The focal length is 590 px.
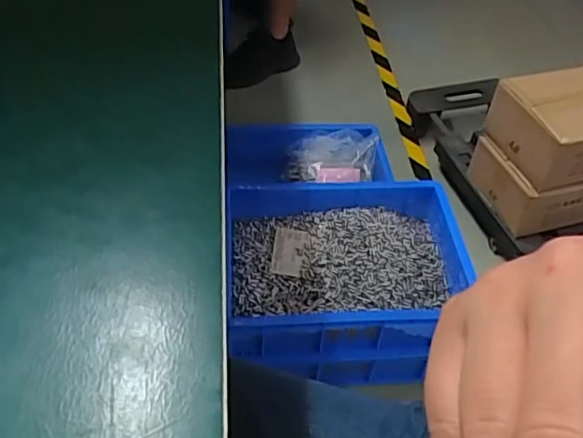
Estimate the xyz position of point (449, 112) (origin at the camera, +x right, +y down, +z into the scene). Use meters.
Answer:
(0.391, -0.264, 1.449)

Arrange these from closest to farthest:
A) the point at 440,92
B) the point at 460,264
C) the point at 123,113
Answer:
the point at 123,113, the point at 460,264, the point at 440,92

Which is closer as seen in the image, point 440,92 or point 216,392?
point 216,392

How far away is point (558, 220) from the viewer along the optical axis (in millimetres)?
1133

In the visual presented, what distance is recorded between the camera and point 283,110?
1517 millimetres

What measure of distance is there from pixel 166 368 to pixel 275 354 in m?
0.715

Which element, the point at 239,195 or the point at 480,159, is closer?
the point at 239,195

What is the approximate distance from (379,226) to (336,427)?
62.7cm

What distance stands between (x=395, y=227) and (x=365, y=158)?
305mm

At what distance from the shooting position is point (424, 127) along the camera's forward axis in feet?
4.711

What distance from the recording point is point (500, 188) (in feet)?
3.732

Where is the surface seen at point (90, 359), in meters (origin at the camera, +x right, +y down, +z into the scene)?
(-0.074, 0.052, 0.217)

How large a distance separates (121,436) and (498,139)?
103.2cm

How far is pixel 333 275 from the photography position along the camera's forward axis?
96.9 cm

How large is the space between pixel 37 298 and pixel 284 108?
132.7cm

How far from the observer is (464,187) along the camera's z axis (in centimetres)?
128.6

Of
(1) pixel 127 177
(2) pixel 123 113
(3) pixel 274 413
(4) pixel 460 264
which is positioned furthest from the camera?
(4) pixel 460 264

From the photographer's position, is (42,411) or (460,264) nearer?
(42,411)

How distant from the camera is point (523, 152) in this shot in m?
1.073

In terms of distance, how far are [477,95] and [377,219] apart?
64.5 centimetres

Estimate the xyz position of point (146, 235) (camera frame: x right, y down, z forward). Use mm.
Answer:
(-63, 7, 257)

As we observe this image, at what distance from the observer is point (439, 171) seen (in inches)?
54.61

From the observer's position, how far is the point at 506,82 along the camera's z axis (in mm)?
1048
